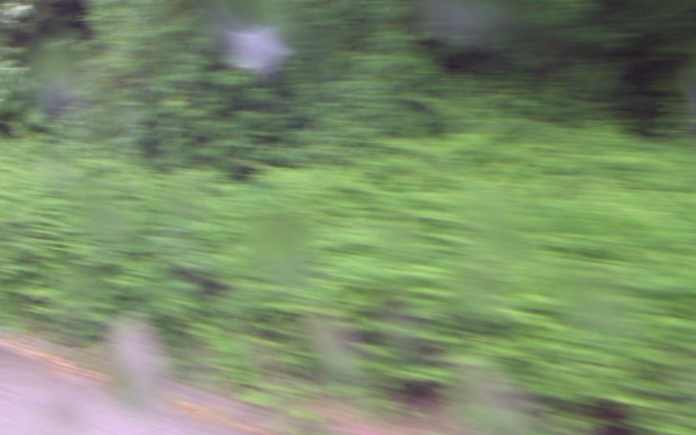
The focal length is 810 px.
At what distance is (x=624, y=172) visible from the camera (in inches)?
212

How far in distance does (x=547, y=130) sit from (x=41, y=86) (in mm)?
4640

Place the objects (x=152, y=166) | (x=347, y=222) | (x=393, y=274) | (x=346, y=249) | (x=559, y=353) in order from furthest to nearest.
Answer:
(x=152, y=166) → (x=347, y=222) → (x=346, y=249) → (x=393, y=274) → (x=559, y=353)

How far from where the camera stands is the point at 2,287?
614 cm

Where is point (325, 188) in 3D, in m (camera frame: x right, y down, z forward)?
(-0.16, -0.18, 5.28)

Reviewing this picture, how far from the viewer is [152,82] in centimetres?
601

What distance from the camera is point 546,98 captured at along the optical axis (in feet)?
22.4

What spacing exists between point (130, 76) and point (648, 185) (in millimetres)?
3867

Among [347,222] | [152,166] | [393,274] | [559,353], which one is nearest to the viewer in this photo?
[559,353]

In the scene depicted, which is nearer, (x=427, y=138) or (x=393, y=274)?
(x=393, y=274)

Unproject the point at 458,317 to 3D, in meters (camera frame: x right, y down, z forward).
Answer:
(0.55, 0.50, 4.41)

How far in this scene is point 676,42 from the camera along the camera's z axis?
23.1 ft

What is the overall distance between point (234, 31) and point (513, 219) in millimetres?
2735

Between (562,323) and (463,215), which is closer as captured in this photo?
(562,323)

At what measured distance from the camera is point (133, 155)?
604 centimetres

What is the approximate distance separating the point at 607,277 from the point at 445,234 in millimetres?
1069

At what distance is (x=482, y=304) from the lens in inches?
169

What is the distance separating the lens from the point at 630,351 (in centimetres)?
404

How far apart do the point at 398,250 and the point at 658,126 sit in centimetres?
351

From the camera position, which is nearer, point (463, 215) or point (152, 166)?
point (463, 215)

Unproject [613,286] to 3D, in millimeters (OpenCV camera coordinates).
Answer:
(1279, 326, 4319)

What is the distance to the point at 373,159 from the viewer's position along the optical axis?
5.70m

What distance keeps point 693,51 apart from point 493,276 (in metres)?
3.45
